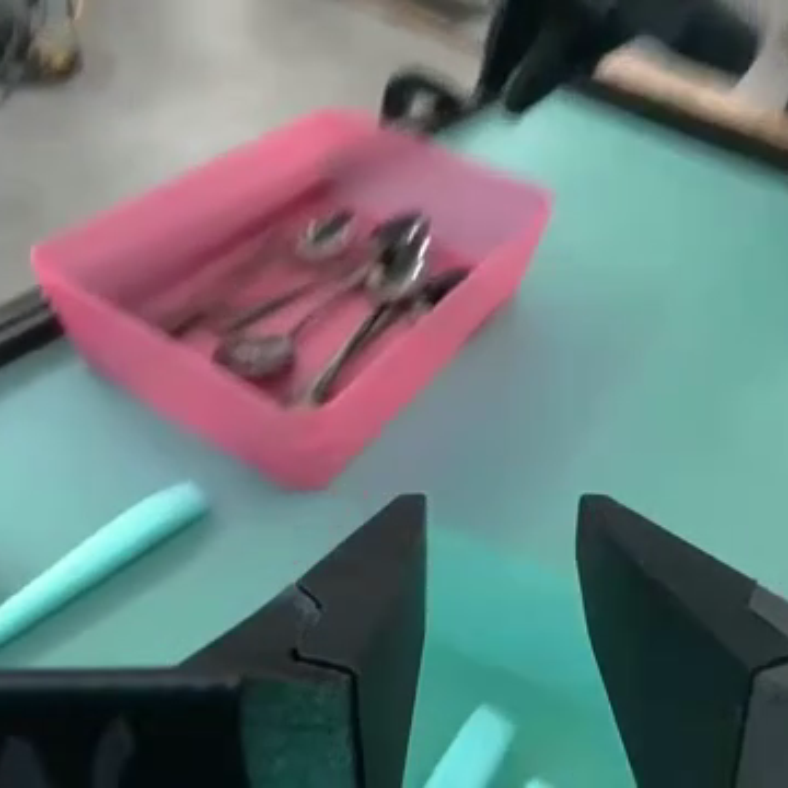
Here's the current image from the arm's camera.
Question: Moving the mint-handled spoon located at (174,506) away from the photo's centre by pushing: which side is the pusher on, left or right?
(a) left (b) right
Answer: b

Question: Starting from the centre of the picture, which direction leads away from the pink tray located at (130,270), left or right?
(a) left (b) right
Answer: b

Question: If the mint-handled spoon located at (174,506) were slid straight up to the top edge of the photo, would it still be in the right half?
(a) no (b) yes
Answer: a

